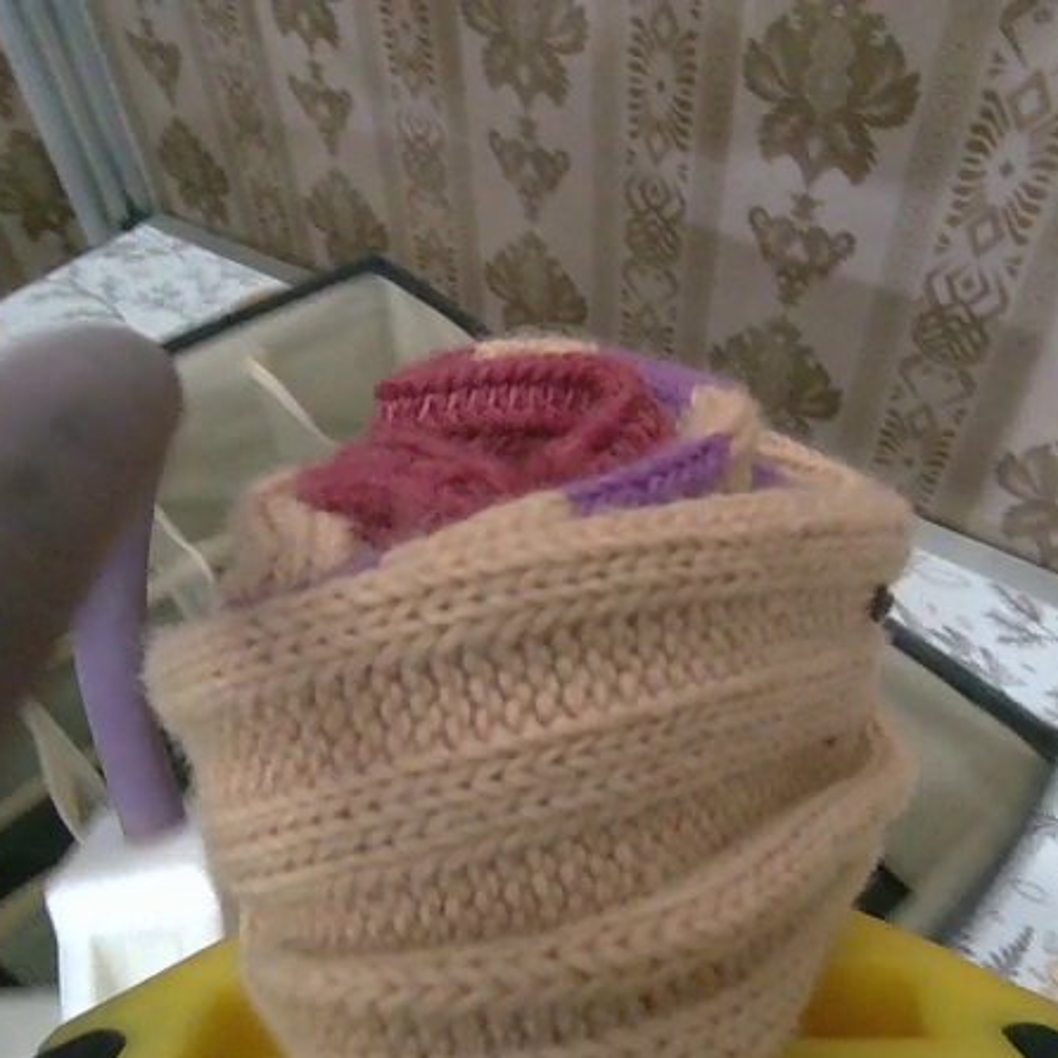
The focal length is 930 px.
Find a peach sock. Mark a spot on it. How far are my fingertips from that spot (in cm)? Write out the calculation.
Where the fingertips would meet: at (561, 921), depth: about 9.3 cm
Peach sock: at (544, 715), depth: about 4.5 cm
Ahead = object depth - fingertip depth = 4.5 - 9.3 = -4.8 cm
Right of the fingertips: about -0.1 cm
Down from the fingertips: about -2.9 cm
Total distance = sqrt(ahead^2 + right^2 + down^2) = sqrt((-4.8)^2 + (-0.1)^2 + (-2.9)^2) = 5.6 cm
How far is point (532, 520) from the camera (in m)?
0.047
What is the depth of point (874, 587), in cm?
6.1
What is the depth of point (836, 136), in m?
0.350
